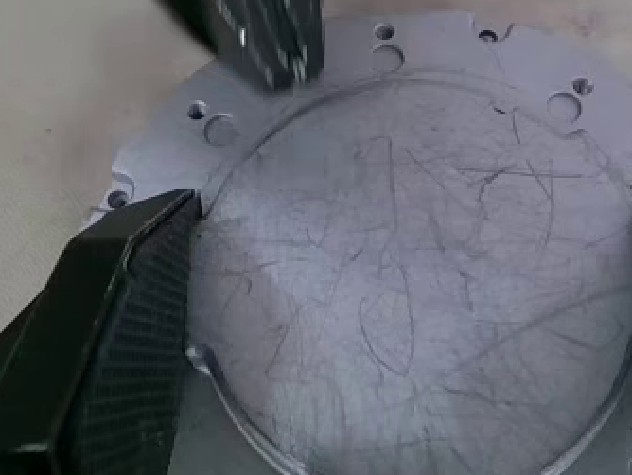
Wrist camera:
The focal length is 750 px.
[INFO] the lid at column 411, row 332 camera range: 9.6 cm
[INFO] more distant: the spot at column 362, row 383 or the spot at column 106, row 99: The spot at column 106, row 99
[INFO] the lid at column 411, row 332 / the spot at column 69, row 199 distance: 8.6 cm
[INFO] the spot at column 14, row 106 ↔ the spot at column 612, row 411 distance: 13.1 cm
